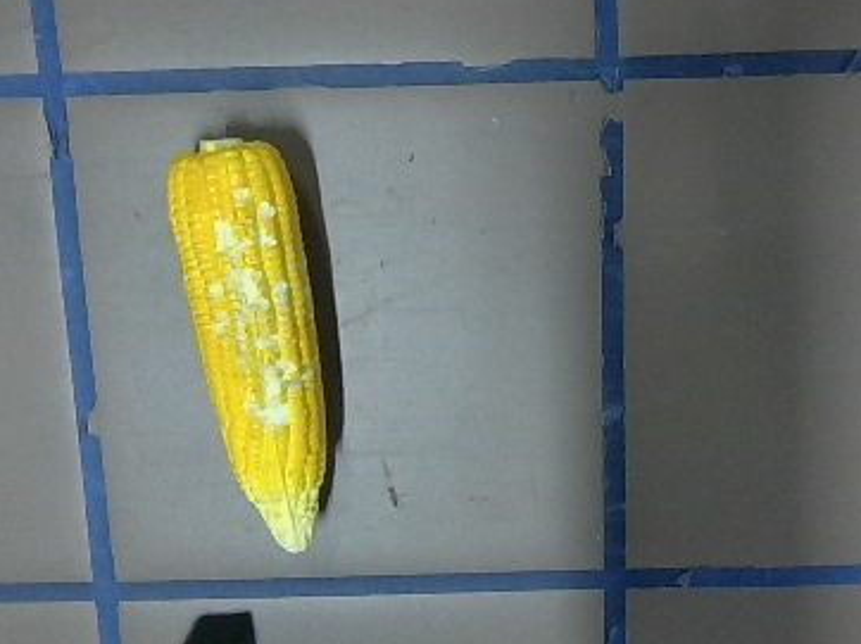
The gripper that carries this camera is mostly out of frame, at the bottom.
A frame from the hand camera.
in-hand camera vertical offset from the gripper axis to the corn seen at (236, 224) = 3.3 cm up
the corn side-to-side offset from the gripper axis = 11.9 cm left
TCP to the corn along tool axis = 29.3 cm
